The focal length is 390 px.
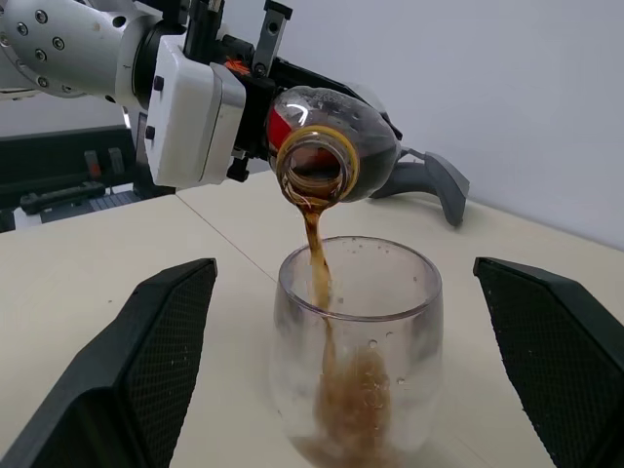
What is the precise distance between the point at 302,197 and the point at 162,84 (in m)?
0.07

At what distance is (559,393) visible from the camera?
70 millimetres

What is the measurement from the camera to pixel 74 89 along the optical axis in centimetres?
21.9

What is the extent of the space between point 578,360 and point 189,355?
0.235 ft

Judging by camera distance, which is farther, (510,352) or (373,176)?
(373,176)

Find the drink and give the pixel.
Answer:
[317, 264]

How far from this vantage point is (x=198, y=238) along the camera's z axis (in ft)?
1.87

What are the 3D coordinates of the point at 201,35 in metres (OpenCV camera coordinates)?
(-0.042, -0.077, 0.151)

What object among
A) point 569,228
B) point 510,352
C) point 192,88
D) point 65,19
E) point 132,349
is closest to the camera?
point 132,349

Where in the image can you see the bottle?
(336, 146)

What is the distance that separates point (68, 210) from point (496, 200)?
0.87 metres

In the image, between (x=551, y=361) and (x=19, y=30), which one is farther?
(x=19, y=30)

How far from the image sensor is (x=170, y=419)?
0.228 feet

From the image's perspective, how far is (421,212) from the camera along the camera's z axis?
2.115ft

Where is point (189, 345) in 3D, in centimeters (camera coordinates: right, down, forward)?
(-2.5, 2.4, 8.0)

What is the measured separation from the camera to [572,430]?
0.219ft

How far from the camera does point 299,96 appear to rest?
0.514 feet

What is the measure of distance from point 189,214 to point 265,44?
51.5 centimetres

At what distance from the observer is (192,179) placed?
157 mm
